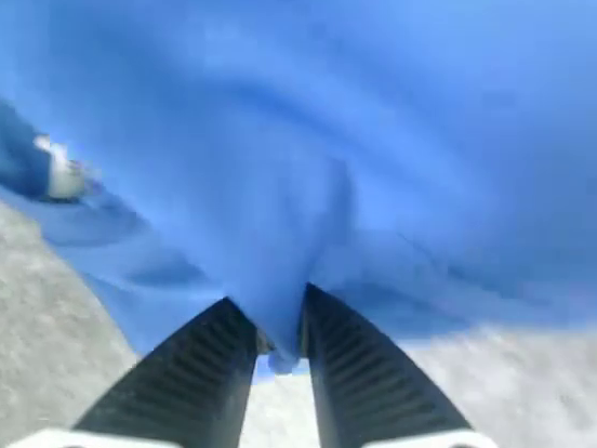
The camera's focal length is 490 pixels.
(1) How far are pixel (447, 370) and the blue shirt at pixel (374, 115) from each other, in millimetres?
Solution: Best guess: 96 mm.
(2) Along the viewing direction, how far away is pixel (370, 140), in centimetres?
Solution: Roughly 12.2 cm.
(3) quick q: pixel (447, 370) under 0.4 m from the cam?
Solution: Yes.
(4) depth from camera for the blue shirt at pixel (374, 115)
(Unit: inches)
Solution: 4.7 in or so.
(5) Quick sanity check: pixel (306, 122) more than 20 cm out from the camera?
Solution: No.
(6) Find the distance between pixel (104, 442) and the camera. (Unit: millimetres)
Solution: It's roughly 74 mm from the lens.
